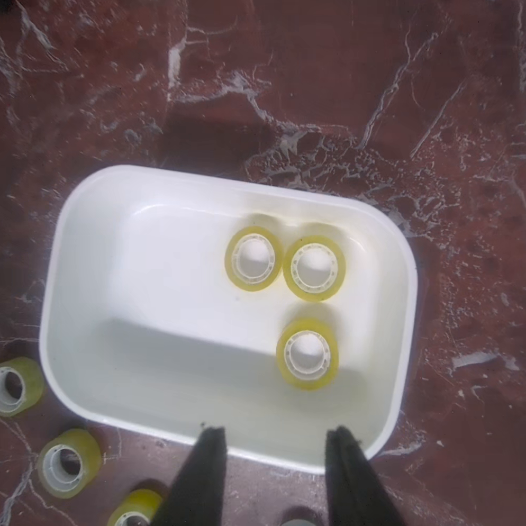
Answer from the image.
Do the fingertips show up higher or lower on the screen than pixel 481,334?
In the frame, the fingertips appear lower than pixel 481,334.
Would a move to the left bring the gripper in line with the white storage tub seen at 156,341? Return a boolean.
true
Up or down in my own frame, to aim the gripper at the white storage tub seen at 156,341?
In the tool frame, pointing straight at the white storage tub seen at 156,341 requires the gripper to move down.
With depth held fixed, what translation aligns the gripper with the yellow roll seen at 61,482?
Centering the claw on the yellow roll seen at 61,482 means moving it 17.9 cm to the left and 21.2 cm down.
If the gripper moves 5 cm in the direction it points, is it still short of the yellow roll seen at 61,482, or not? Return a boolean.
true
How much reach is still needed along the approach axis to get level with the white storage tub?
The approach depth from the fingertips to the white storage tub is about 17.2 cm.
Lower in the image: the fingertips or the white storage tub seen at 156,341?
In the image, the fingertips appear lower than the white storage tub seen at 156,341.
